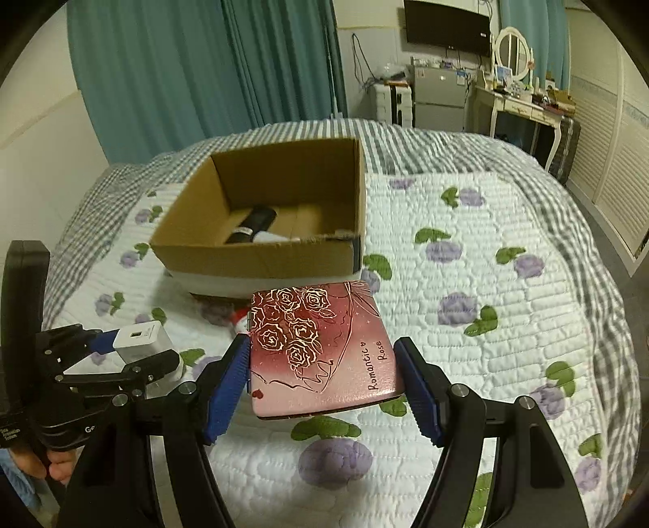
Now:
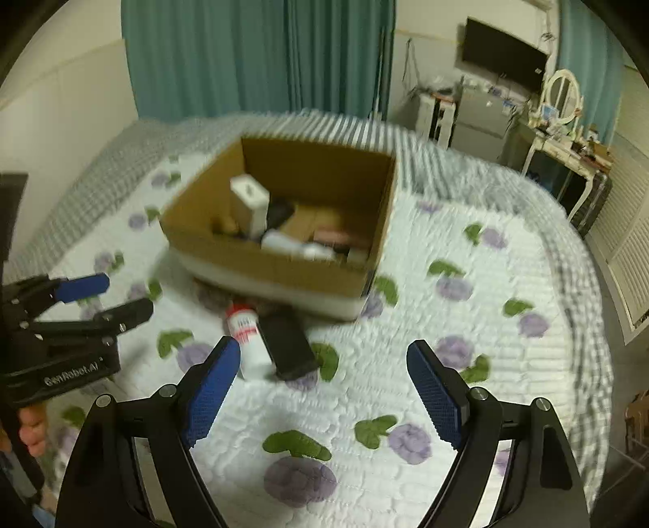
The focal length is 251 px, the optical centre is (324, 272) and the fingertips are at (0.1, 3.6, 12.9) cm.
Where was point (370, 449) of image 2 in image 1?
[398, 416]
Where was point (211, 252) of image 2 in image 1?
[205, 262]
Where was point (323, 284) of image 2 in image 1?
[314, 269]
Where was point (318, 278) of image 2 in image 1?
[309, 264]
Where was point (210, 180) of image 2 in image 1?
[191, 198]
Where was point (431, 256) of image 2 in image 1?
[415, 226]
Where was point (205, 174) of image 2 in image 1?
[183, 195]
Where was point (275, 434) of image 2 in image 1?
[301, 422]
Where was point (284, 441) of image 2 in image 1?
[311, 426]
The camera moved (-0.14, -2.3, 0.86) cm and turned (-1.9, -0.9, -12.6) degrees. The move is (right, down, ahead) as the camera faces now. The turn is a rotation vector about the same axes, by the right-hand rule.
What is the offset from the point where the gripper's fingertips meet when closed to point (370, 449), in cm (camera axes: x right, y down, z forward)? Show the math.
Match in image 1: (398, 416)
Lens distortion: too large to triangulate
Depth ≈ 16.3 cm
Right of the camera ≈ 3.7 cm
Down from the camera ≈ 14.1 cm
Offset = (right, down, depth) − fingertips = (3.7, 14.1, 16.3) − (0.1, 3.6, 12.9) = (3.6, 10.5, 3.4) cm
Would the fingertips close on that exact spot? no
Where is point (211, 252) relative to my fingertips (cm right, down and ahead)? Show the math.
Match in image 1: (205, 262)
Lens distortion: too large to triangulate
Depth ≈ 21.5 cm
Right of the camera ≈ -10.4 cm
Down from the camera ≈ -1.9 cm
Offset = (right, down, depth) − fingertips = (-10.4, -1.9, 21.5) − (0.1, 3.6, 12.9) = (-10.5, -5.5, 8.6) cm
Would the fingertips close on that exact spot? no
